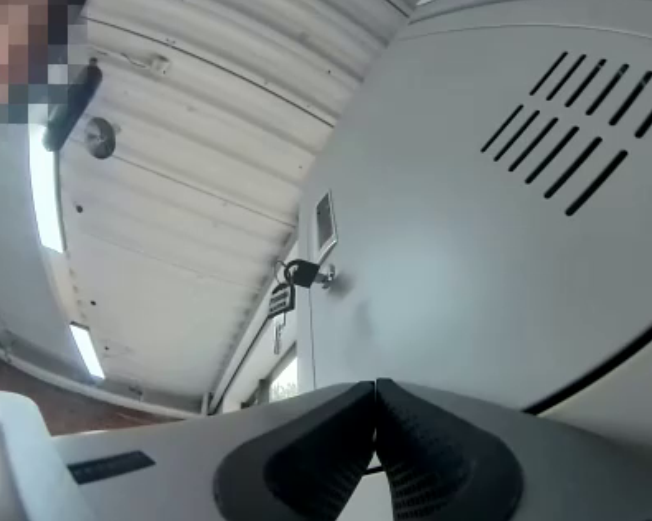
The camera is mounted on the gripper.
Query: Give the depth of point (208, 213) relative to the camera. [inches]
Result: 64.2 in.
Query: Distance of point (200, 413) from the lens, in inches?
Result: 135.4 in.
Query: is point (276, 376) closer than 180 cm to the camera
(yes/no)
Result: No.
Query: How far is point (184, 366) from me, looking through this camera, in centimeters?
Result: 293.8 cm.
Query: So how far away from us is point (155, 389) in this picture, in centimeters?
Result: 335.6 cm.
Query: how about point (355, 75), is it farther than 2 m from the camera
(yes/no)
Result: No.
